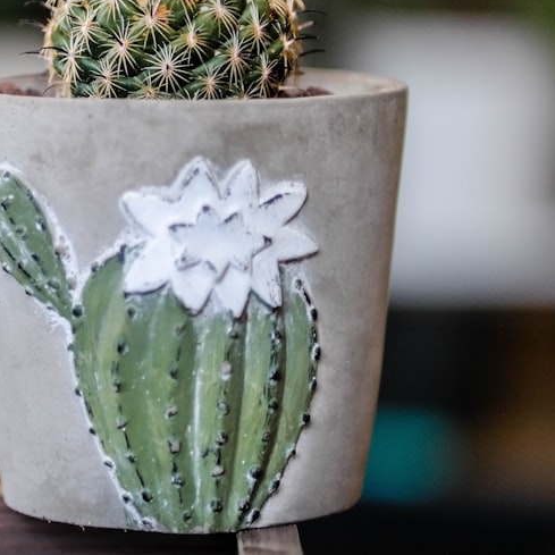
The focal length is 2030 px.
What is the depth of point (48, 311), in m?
0.364
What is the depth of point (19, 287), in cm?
36.7
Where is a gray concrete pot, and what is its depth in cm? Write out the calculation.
Position in the image: (181, 297)
Opposite edges: (160, 529), (198, 103)
Size in pixels = sqrt((198 - 160)**2 + (529 - 103)**2) = 428 px
Actual size ~ 7.6 cm
Distance from the camera = focal length * actual size / size in pixels = 2030 * 7.6 / 428 = 36.0 cm
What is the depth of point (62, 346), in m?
0.363
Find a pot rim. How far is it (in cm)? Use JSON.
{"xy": [307, 78], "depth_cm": 40.7}
